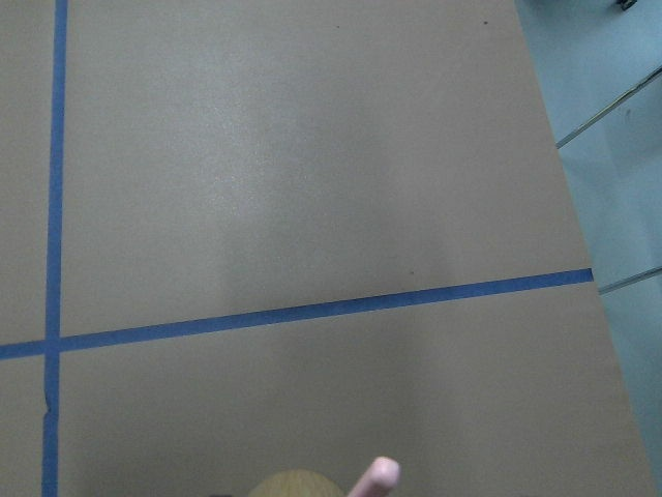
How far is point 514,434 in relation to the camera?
33.7 cm

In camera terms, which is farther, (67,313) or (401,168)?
(401,168)

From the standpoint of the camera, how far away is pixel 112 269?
35.1cm

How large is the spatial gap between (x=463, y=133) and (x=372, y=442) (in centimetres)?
25.4

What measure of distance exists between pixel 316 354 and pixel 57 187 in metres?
0.234

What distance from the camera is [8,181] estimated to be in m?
0.364

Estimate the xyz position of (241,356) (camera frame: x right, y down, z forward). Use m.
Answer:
(-0.064, 0.078, 0.339)

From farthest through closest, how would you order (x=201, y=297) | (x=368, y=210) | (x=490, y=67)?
(x=490, y=67) > (x=368, y=210) > (x=201, y=297)

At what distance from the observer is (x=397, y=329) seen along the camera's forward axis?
1.154ft

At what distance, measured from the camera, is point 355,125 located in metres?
0.396

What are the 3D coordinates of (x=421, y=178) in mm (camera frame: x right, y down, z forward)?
(72, -55, 387)

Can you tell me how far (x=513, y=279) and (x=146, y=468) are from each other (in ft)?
0.965

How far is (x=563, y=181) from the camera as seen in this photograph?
15.51 inches

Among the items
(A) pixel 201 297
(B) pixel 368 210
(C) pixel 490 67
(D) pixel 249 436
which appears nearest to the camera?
(D) pixel 249 436

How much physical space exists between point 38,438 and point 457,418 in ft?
0.933

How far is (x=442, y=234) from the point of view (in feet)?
1.229

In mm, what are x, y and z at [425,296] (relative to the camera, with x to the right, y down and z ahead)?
(70, 37, 360)

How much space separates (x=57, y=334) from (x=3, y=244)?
0.267 ft

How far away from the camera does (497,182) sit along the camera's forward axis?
0.390m

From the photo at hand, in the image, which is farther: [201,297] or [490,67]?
[490,67]

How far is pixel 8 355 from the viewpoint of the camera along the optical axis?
330 mm

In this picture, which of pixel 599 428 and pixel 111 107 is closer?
pixel 599 428

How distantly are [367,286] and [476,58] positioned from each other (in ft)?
0.751
